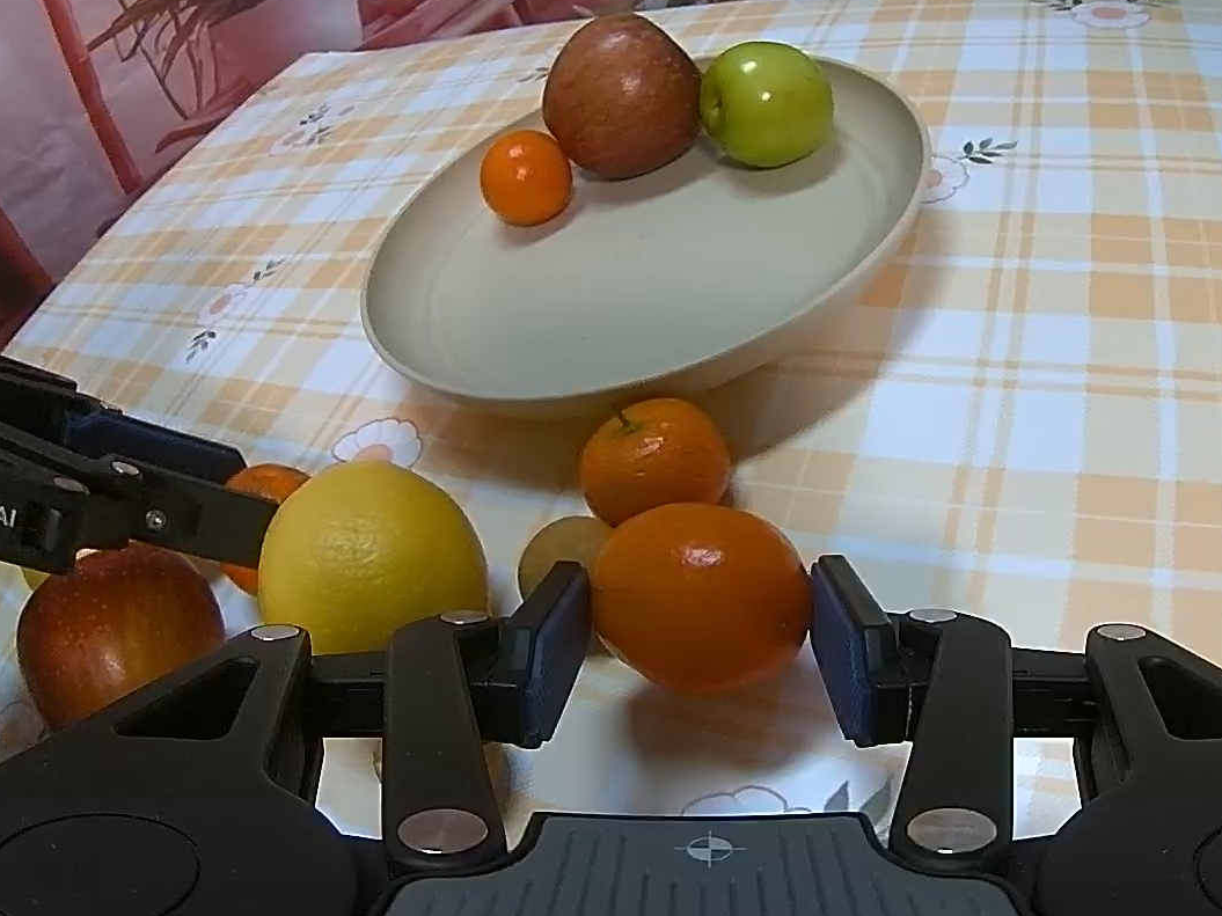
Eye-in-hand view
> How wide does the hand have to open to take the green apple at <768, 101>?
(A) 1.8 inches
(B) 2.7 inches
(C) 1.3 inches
(A) 1.8 inches
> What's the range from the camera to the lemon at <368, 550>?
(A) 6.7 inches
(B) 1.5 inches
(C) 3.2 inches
(A) 6.7 inches
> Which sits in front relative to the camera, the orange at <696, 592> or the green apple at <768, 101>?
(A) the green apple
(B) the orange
(B) the orange
